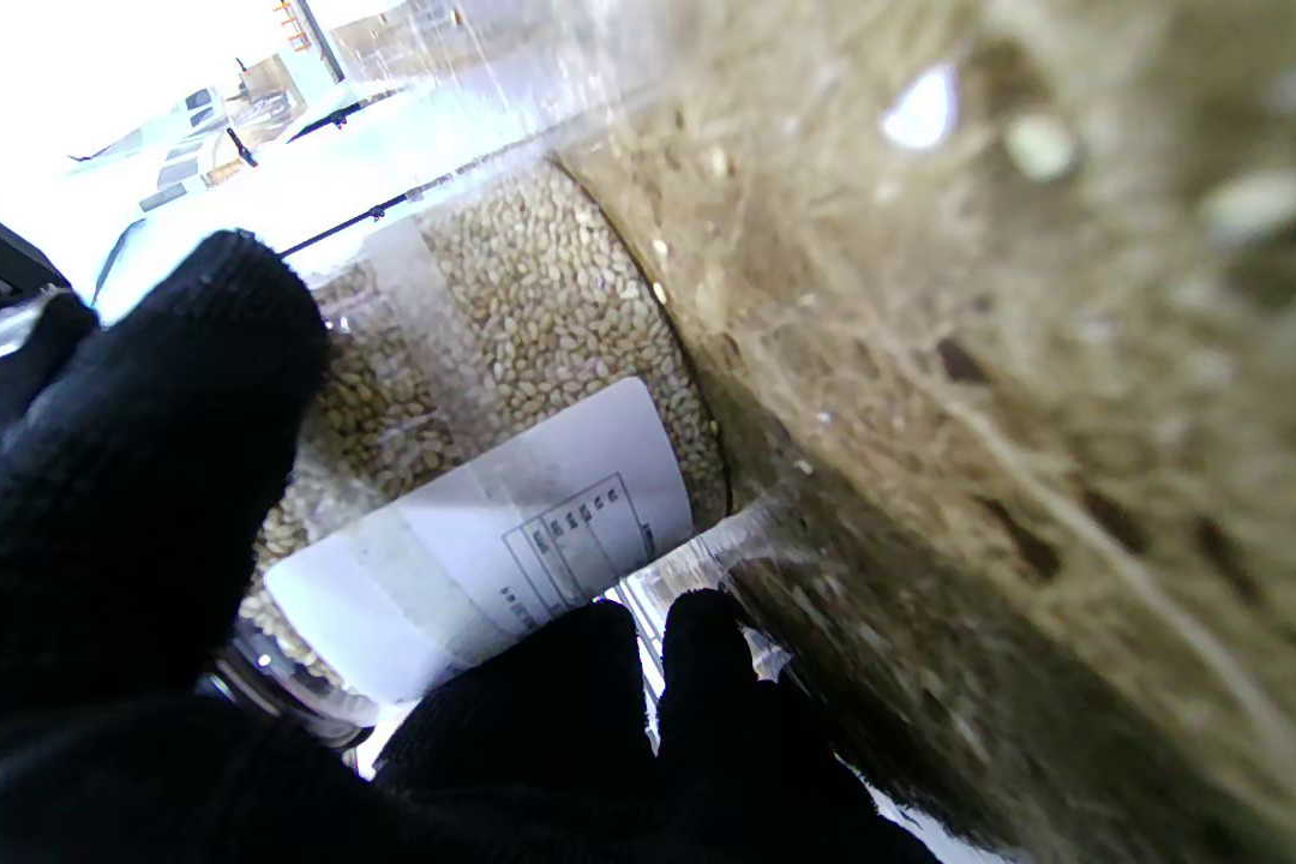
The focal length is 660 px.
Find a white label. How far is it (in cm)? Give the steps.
Location: (505, 541)
Opposite edges: (314, 648), (672, 454)
Span in the image = sqrt((672 - 314)**2 + (648 - 454)**2) = 407 px
Real span ~ 6.1 cm
Distance = focal length * real span / span in the image = 660 * 6.1 / 407 = 9.9 cm
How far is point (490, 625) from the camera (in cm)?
10.1
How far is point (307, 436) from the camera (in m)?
0.088
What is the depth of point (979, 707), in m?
0.069
